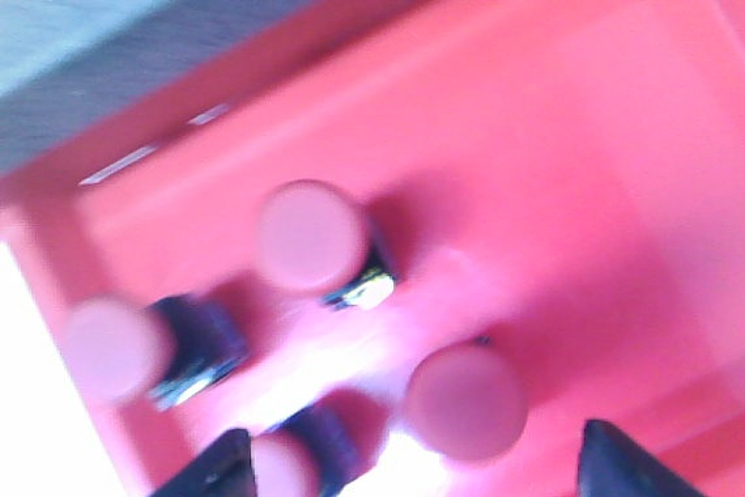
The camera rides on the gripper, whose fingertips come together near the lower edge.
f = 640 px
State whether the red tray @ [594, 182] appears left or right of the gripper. Right.
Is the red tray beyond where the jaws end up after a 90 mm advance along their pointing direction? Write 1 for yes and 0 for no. 1
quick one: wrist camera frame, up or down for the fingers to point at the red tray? Up.
